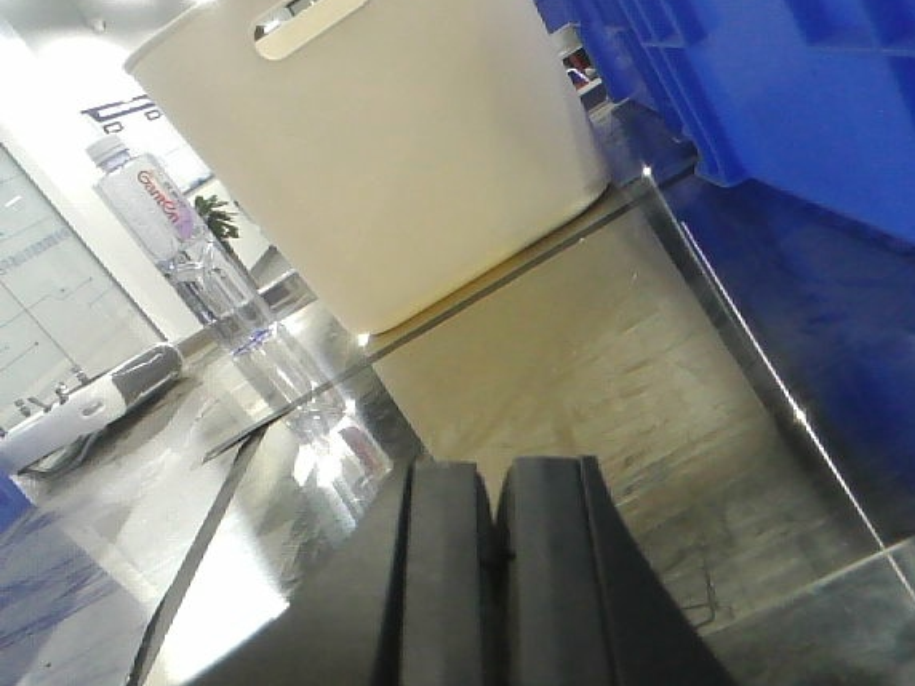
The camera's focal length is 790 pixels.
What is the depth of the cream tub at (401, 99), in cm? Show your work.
True size ≈ 22.5 cm
Endpoints: (243, 208), (535, 7)
Size in the image = √((535 − 243)² + (208 − 7)²) = 354 px
Depth = focal length × true size / size in the image = 790 × 22.5 / 354 = 50.2 cm
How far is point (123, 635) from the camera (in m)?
0.374
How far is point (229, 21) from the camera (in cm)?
46.1
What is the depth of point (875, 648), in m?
0.162
